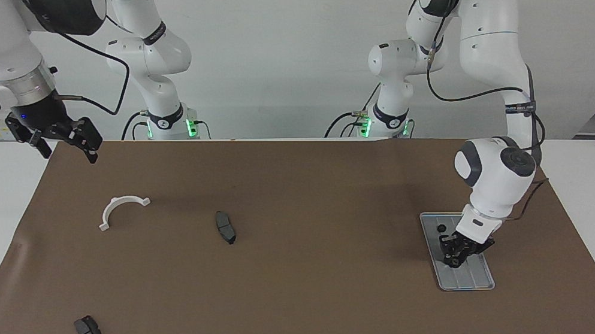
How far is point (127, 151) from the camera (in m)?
1.209
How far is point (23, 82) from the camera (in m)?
0.530
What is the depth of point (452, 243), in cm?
90.5
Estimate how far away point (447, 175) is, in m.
1.163
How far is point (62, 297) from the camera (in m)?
0.909
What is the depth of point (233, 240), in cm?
101.6
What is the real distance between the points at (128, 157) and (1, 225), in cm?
39.4
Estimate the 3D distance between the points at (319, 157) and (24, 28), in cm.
84.9
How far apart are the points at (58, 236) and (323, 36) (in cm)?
130.3
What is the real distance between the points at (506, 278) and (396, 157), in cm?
47.8
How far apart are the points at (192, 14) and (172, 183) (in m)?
0.811
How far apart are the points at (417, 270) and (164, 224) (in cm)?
70.4
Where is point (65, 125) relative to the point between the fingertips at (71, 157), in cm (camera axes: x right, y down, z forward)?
4.2, -4.1, -9.0
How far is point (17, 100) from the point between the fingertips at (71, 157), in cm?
18.7
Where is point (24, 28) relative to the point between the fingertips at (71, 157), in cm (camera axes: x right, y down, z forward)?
5.7, -14.8, -21.0
